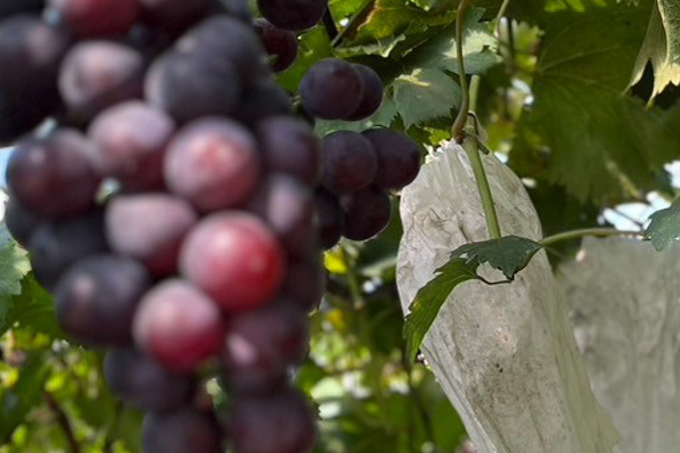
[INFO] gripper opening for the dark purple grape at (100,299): 2.3 cm
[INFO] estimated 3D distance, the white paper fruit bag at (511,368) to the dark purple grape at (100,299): 46.9 cm
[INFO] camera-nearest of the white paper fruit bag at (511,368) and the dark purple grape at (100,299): The dark purple grape
